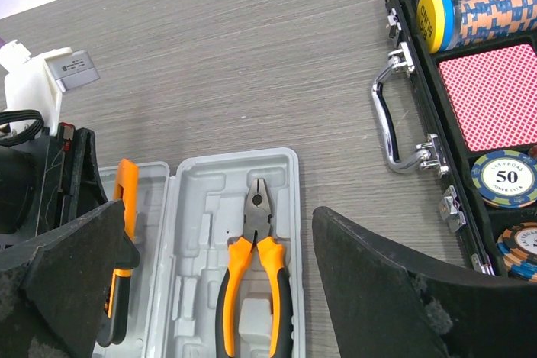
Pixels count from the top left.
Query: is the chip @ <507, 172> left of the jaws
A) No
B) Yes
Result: A
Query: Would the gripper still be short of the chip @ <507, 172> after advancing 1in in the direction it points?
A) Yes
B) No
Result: A
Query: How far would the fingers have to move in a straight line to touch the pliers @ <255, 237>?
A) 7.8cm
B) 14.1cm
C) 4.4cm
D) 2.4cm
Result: B
